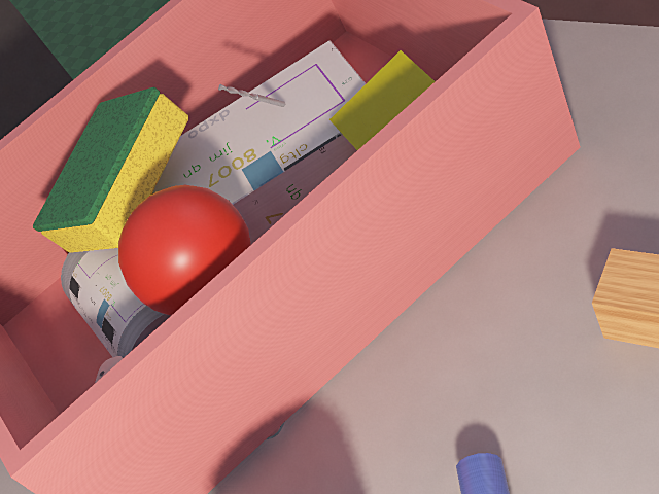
- So which is further, the spot at 174,179 or the spot at 130,14? Answer in a sentence.
- Checking the spot at 174,179 against the spot at 130,14, the farther from the camera turns out to be the spot at 130,14.
- Ranking the spot at 81,153 and the block at 639,297 by distance from the camera, which comes out farther? Answer in a sentence.
- Between the spot at 81,153 and the block at 639,297, the greater distance from the camera belongs to the spot at 81,153.
- For this image, determine the depth of the sponge at 111,170. Roughly is fine. Answer in a sentence.
- The picture puts the sponge at 111,170 at a depth of 62 centimeters.
- Depth check: which is nearer the camera, the spot at 38,311 or the spot at 245,253? Answer in a sentence.
- From the camera's viewpoint, the closer of the spot at 38,311 and the spot at 245,253 is the spot at 245,253.
- So how far away from us is the spot at 172,76 in this picture? Roughly is fine. Answer in a sentence.
- The estimated depth of the spot at 172,76 from the camera is 74 centimeters.
- Tell me the distance from the viewpoint to the spot at 609,213. Roughly is fine. Answer in a sentence.
- The camera is separated from the spot at 609,213 by 61 centimeters.
- From the sponge at 111,170, how far is the block at 639,297? Roughly is fine. Answer in a sentence.
- Measured in 3D, the distance from the sponge at 111,170 to the block at 639,297 is 32 centimeters.
